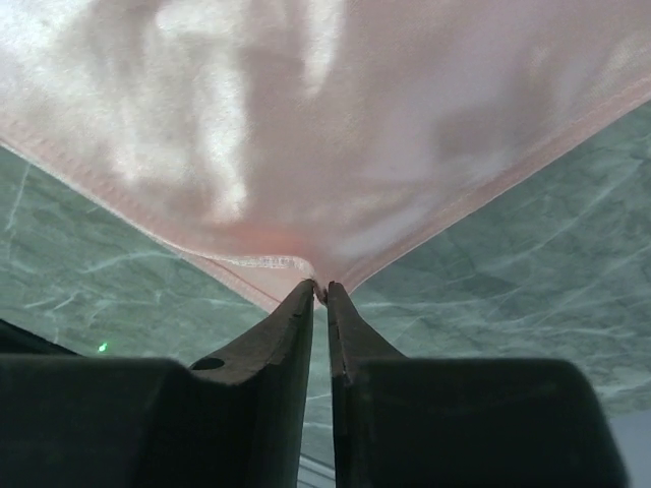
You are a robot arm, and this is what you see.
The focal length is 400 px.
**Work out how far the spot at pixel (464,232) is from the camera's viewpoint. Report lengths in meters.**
0.151

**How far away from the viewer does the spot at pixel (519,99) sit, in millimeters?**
113

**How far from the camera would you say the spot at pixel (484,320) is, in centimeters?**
18.4

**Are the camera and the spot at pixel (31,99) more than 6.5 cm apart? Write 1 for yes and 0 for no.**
1

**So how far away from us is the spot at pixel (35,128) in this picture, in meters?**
0.132

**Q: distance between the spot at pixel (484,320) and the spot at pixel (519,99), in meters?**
0.106

